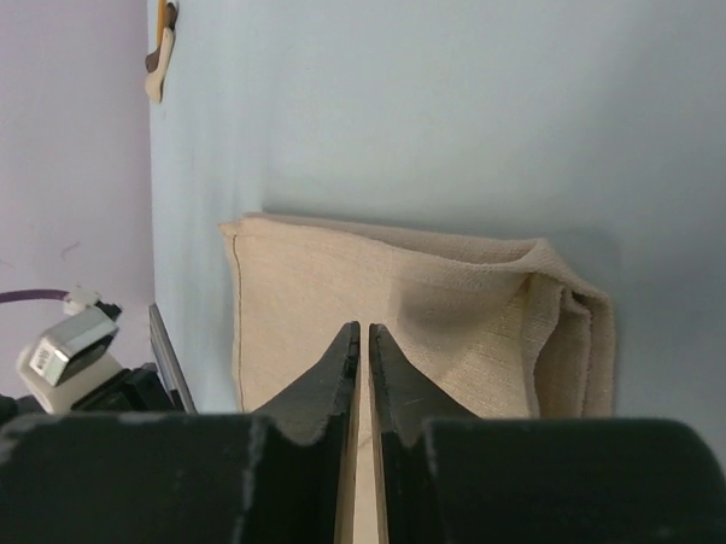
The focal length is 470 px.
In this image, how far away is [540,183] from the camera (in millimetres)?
133

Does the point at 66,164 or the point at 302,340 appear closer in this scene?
the point at 302,340

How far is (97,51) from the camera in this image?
2.058ft

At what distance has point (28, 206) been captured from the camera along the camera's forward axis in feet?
2.201

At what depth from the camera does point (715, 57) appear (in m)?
0.095

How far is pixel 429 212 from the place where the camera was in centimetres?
17.6

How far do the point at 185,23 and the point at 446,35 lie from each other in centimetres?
38.8

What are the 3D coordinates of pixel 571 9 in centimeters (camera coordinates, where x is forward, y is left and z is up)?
(12.1, -5.4, 6.8)

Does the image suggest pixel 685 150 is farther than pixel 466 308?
No

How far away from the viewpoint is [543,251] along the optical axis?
12.4cm

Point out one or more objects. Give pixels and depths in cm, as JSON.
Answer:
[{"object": "utensils", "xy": [163, 44], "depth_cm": 50.1}, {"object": "napkin", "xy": [448, 333], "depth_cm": 15.8}]

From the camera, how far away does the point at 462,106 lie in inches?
6.17

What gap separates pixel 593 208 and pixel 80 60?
28.12 inches

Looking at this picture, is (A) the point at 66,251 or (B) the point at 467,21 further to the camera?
(A) the point at 66,251

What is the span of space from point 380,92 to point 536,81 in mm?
78

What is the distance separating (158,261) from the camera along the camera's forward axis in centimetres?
72.5

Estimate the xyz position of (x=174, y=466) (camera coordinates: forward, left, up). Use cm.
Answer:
(3.2, 1.3, -1.3)

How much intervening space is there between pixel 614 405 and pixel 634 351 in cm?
1.6
